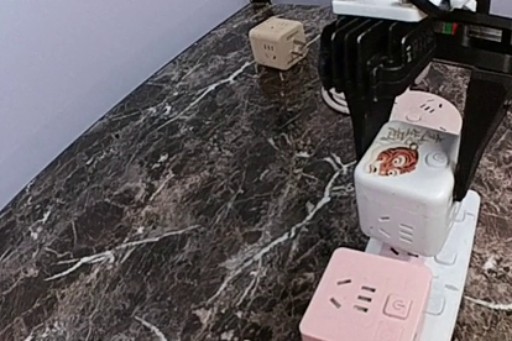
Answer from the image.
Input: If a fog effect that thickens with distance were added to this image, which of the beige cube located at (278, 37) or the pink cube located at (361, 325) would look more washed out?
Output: The beige cube
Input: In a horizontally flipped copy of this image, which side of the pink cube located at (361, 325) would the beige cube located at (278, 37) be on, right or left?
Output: Right
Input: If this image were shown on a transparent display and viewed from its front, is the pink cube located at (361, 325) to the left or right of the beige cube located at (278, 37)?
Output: Right
